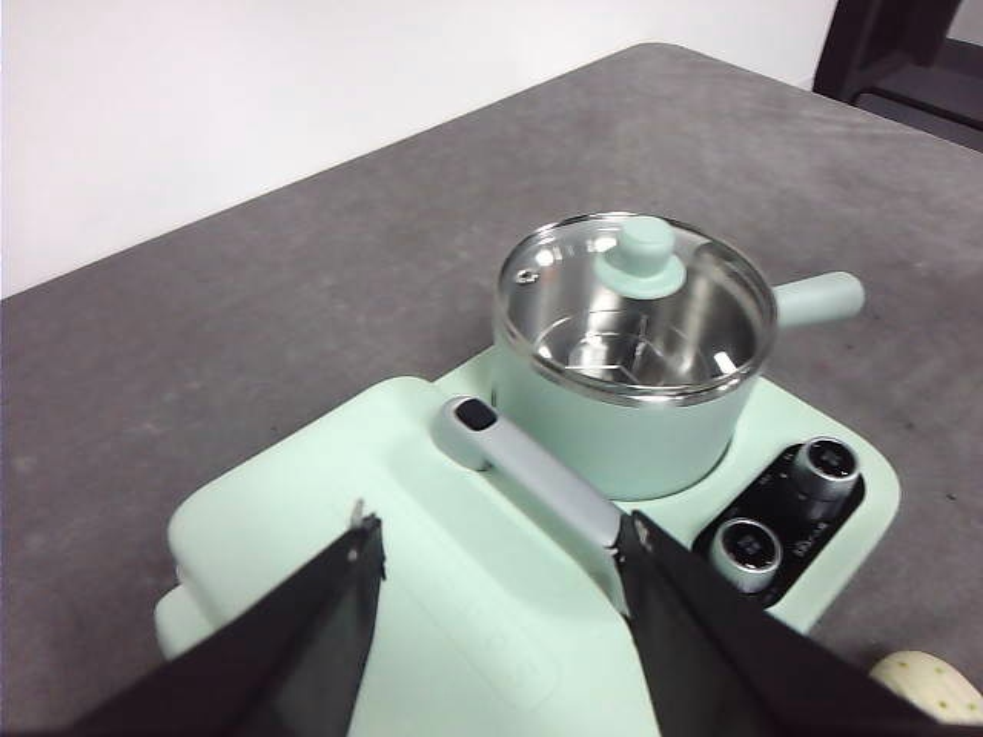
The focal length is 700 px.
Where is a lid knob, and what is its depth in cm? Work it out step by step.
Pixel: (639, 269)
Opposite edges: (622, 294), (672, 228)
Apparent size = sqrt((672 - 622)^2 + (294 - 228)^2) = 83 px
Actual size: about 4.3 cm
Distance = focal length * actual size / apparent size = 700 * 4.3 / 83 = 36.3 cm
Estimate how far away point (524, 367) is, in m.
0.365
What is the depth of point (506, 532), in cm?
34.8
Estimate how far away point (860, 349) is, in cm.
57.9
